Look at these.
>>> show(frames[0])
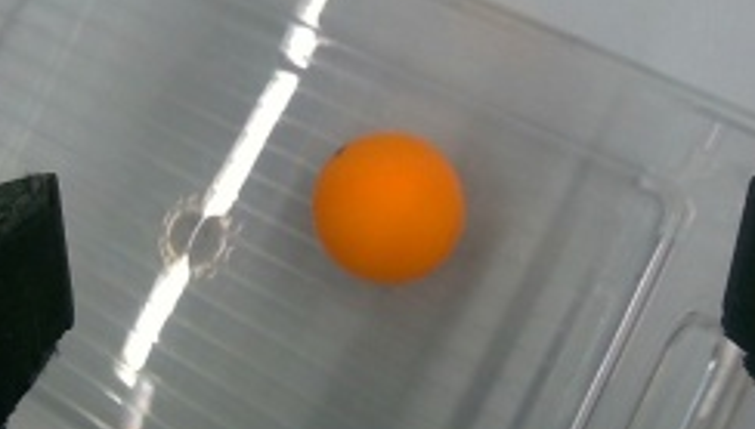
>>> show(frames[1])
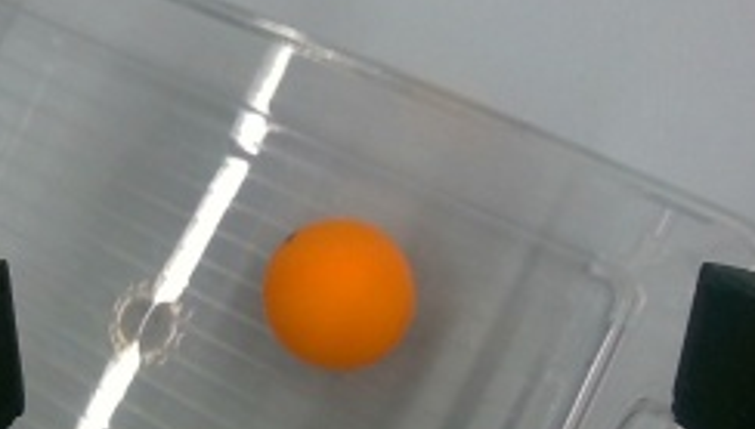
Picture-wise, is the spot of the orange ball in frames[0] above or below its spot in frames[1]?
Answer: above
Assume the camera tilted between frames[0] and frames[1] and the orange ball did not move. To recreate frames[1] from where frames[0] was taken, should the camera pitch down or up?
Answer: up
